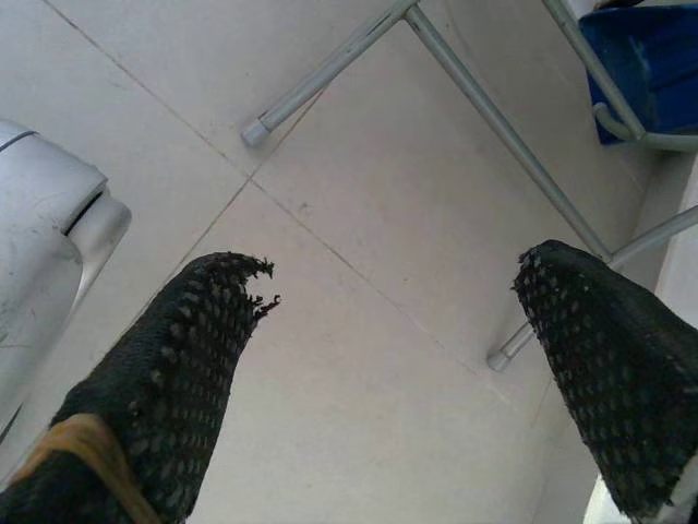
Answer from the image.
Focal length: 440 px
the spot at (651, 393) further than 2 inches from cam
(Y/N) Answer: Y
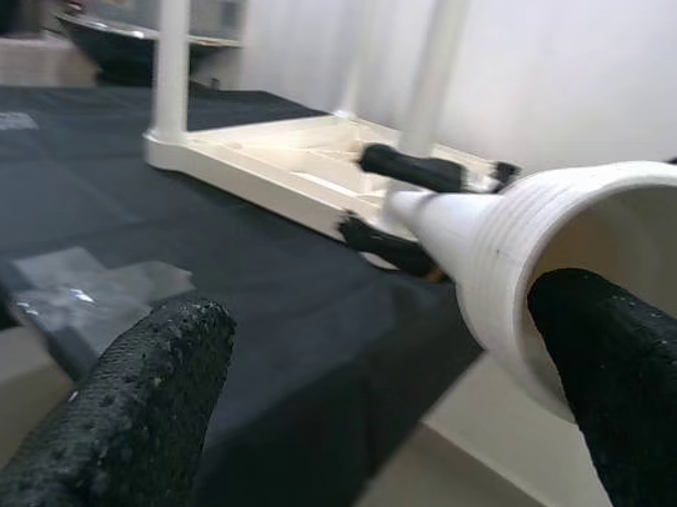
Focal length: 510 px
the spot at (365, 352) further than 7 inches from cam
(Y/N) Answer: Y
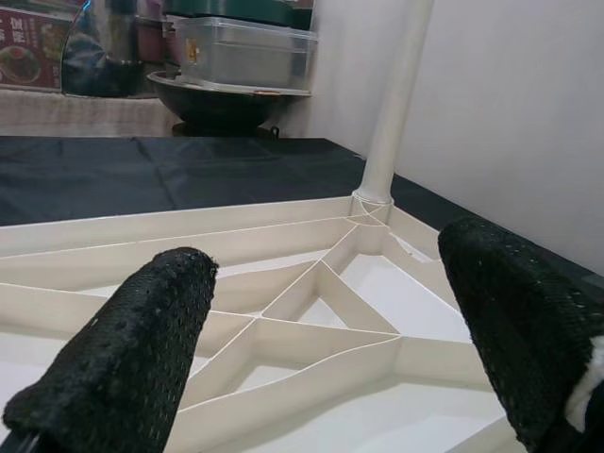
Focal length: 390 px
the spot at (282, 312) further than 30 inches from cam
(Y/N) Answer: N
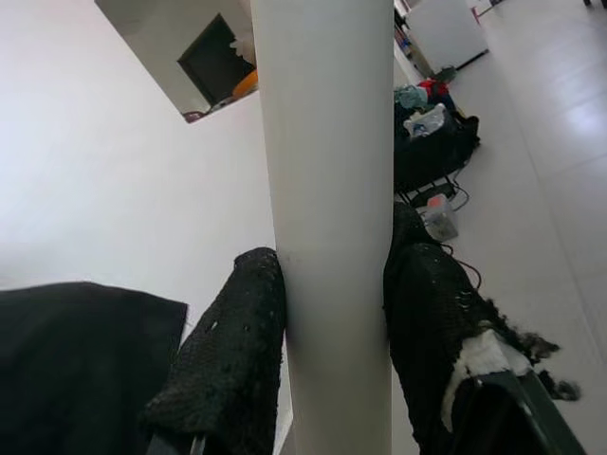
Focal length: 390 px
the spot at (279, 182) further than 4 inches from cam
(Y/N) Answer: N
